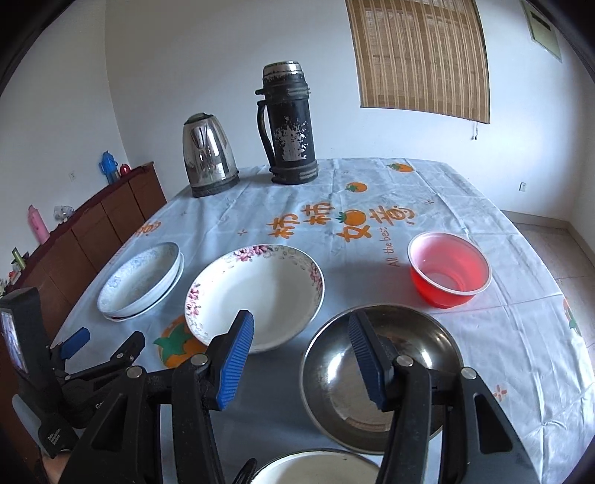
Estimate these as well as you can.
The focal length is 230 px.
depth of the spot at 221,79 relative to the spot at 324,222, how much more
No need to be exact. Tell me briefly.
Measured from the camera, the spot at 221,79 sits behind the spot at 324,222 by 981 mm.
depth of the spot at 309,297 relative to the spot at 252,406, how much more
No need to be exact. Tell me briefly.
Measured from the camera, the spot at 309,297 sits behind the spot at 252,406 by 88 mm.
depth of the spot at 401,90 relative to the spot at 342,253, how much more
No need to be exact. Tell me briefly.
Measured from the camera, the spot at 401,90 sits behind the spot at 342,253 by 954 mm.
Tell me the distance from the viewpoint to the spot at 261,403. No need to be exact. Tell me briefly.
Along the camera's viewing axis, the spot at 261,403 is 185 mm out.
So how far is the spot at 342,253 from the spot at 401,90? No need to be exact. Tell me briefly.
The spot at 342,253 and the spot at 401,90 are 1756 mm apart.
